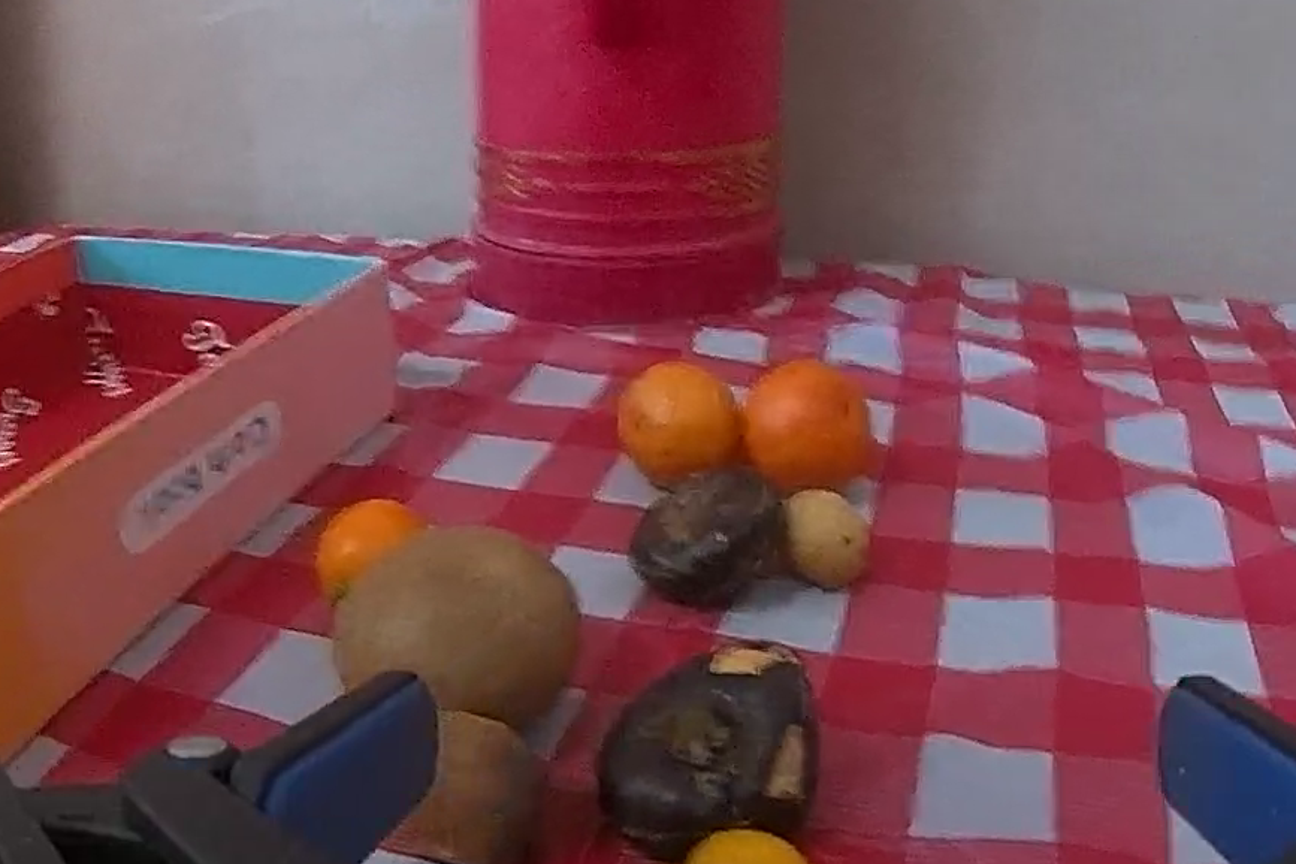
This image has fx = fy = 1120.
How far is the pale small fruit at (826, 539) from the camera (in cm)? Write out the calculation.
Physical span ≈ 2.4 cm
Endpoints: (826, 491), (826, 589)
Span in the image = 589 − 491 = 98 px
Distance = focal length × physical span ÷ span in the image = 1120 × 2.4 ÷ 98 = 27.4 cm
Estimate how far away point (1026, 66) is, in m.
0.513
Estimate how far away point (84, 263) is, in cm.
36.6
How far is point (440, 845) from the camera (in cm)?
17.7
